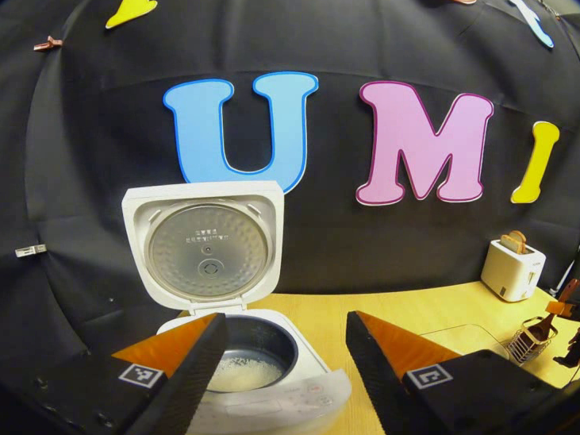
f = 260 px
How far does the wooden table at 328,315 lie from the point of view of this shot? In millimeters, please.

Approximately 631 millimeters

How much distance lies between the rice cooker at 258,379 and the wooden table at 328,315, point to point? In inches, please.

Approximately 12 inches

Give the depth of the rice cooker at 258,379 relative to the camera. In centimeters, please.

Approximately 37 centimeters

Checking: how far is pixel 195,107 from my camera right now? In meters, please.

Approximately 0.47 meters

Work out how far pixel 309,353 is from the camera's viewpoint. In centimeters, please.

Approximately 33 centimeters

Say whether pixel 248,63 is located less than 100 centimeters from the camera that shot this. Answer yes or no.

Yes

